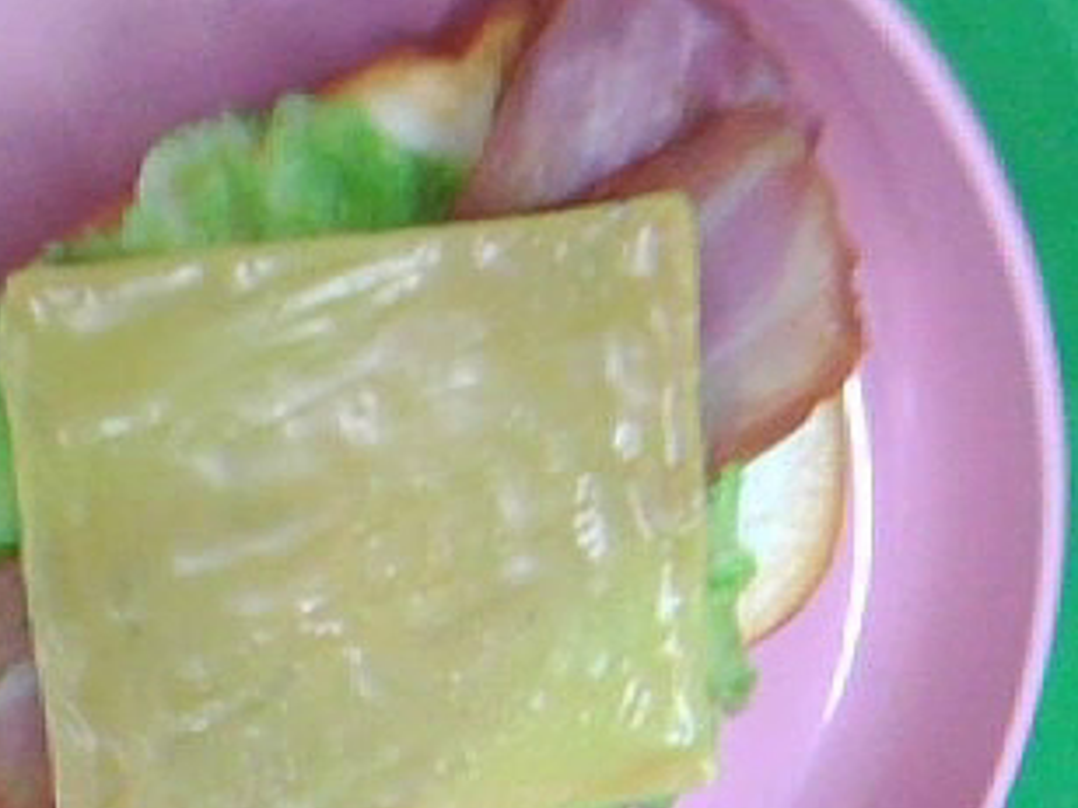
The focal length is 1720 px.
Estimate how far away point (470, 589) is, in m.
0.223
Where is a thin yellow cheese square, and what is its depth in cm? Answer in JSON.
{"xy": [362, 487], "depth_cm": 21.5}
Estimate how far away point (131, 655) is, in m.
0.215
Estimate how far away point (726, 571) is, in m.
0.238
